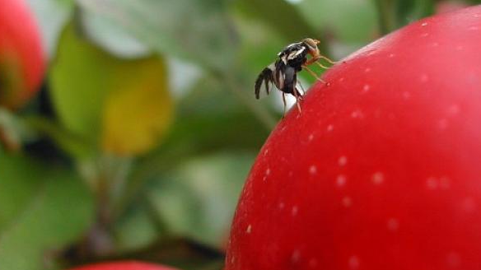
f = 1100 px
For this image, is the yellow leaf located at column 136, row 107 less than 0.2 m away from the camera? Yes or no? No
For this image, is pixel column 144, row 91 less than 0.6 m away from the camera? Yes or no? Yes
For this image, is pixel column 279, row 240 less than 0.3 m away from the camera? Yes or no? Yes
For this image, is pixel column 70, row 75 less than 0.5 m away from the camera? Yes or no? Yes
